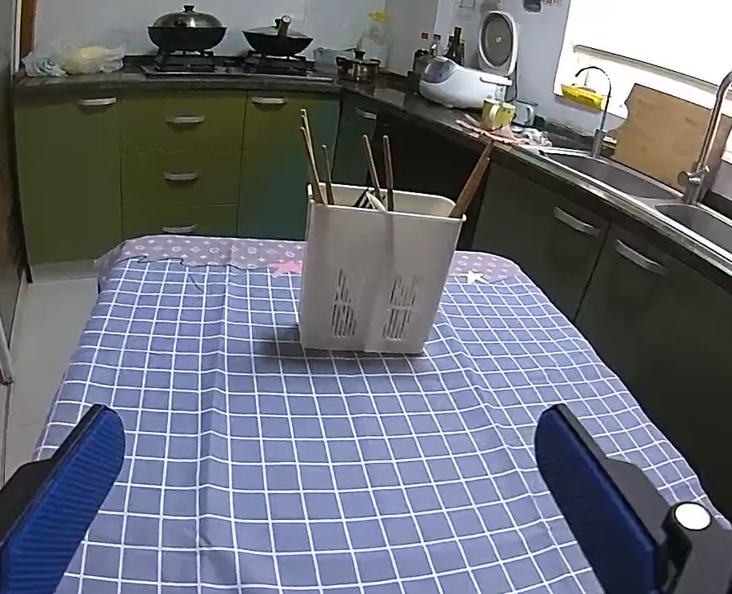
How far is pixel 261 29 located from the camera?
1899mm

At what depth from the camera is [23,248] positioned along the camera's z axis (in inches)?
65.22

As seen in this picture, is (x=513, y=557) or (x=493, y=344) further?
(x=493, y=344)

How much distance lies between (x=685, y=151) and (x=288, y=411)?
55.69 inches

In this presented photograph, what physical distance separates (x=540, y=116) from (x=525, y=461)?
1657 mm

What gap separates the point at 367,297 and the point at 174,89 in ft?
4.96

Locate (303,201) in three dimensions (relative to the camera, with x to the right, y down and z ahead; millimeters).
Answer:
(-268, -413, 2133)

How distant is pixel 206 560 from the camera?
28.8 cm

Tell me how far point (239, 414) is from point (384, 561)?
0.591ft

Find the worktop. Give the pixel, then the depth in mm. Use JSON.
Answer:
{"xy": [332, 512], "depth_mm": 345}

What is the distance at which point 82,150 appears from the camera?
1.55 m

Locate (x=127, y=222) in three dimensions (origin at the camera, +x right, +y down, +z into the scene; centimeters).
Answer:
(-93.0, -28.9, 178.9)

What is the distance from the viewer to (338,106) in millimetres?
1943

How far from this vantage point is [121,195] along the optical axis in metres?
1.72

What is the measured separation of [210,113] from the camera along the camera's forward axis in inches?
67.70

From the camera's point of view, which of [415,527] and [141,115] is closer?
[415,527]

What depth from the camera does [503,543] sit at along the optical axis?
0.34 m

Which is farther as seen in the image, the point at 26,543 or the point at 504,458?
the point at 504,458
